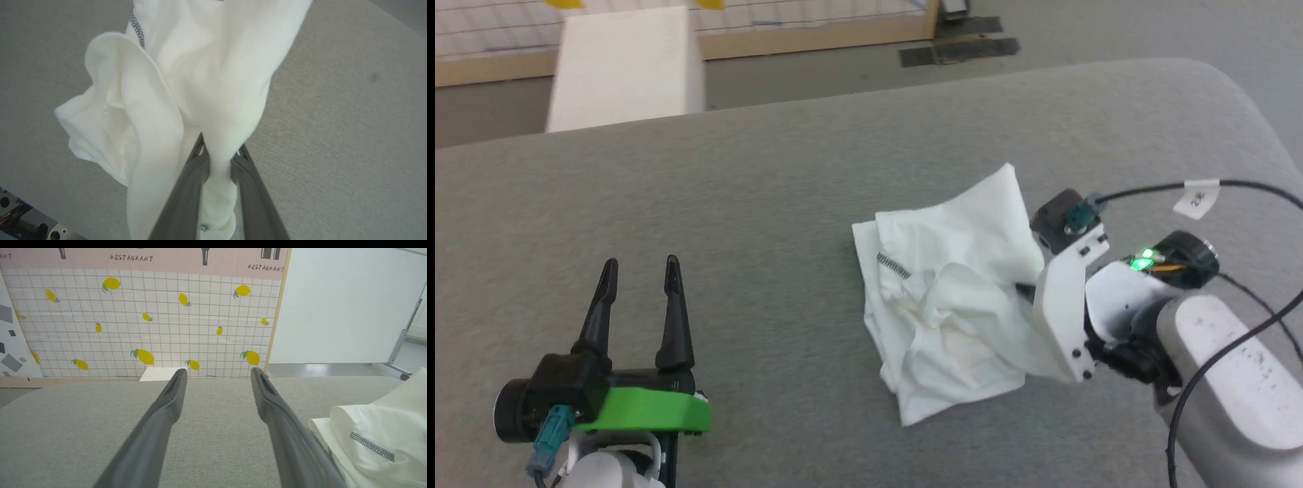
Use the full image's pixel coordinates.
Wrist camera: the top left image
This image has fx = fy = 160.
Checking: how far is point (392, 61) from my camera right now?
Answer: Close to 22 centimetres.
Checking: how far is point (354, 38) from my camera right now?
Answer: Close to 21 centimetres.
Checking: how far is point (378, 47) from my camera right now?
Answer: Close to 21 centimetres.
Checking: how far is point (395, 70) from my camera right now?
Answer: Close to 22 centimetres.
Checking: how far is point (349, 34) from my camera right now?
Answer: Close to 21 centimetres.
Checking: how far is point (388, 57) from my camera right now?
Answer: Close to 22 centimetres.
